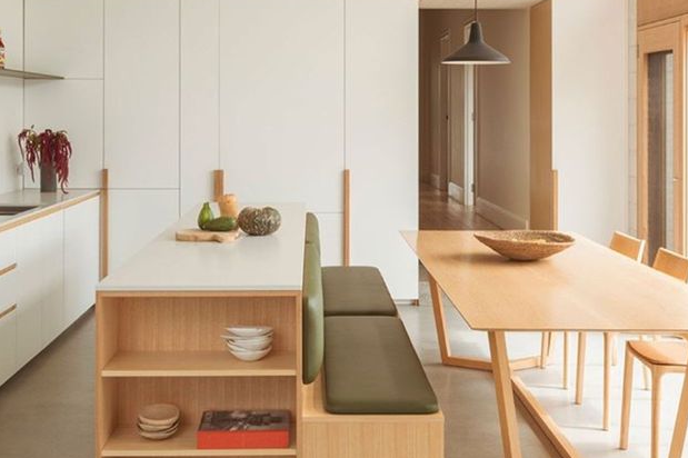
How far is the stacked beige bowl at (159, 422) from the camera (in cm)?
298.2
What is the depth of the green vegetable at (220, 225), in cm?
401.6
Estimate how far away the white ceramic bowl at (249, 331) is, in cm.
294.5
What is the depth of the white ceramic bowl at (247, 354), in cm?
295.3
